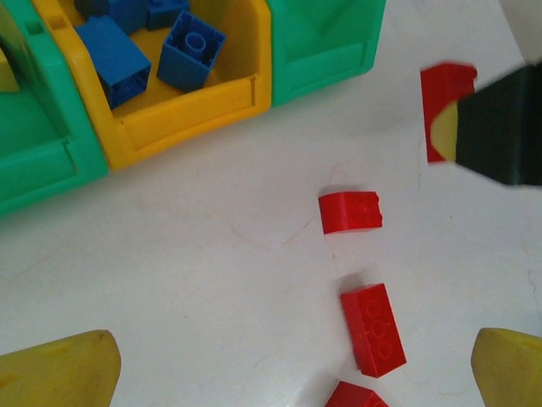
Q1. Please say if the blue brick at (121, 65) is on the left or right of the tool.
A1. Left for the blue brick at (121, 65).

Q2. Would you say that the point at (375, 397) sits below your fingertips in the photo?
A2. Yes.

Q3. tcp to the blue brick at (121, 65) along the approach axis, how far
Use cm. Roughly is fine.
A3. About 16 cm, forward only.

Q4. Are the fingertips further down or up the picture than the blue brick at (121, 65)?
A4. In the picture, the fingertips appear further down.

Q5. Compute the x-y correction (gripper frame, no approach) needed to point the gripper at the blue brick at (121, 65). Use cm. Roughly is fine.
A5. It's 10 cm left and 6 cm up in the gripper's frame.

